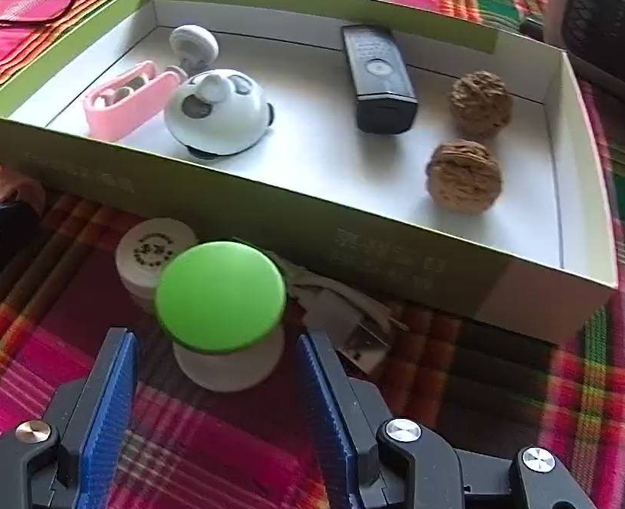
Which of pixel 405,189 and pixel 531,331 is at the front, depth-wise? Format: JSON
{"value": "pixel 531,331"}
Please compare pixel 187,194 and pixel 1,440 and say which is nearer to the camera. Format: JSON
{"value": "pixel 1,440"}
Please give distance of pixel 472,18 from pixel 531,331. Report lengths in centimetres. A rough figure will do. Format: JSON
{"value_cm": 24}
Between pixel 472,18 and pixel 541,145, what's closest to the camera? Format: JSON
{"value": "pixel 541,145"}
